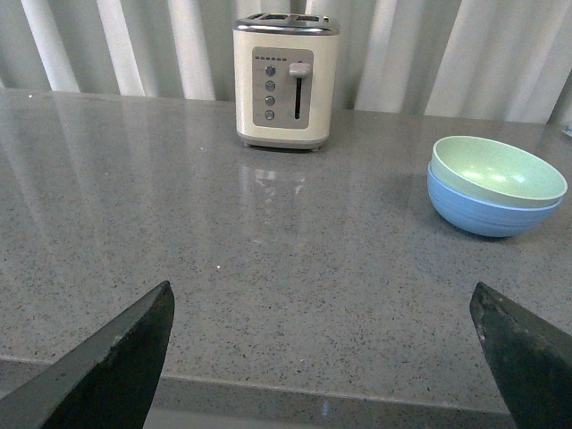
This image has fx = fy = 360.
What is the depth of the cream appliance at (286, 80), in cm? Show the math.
Real size ≈ 14.2 cm
Edges: (235, 77), (333, 83)
Size in pixels = √((333 − 235)² + (83 − 77)²) = 98 px
Distance = focal length × real size ÷ size in pixels = 360 × 14.2 ÷ 98 = 52.2 cm
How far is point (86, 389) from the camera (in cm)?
6.3
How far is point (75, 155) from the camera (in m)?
0.551
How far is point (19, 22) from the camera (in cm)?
79.5
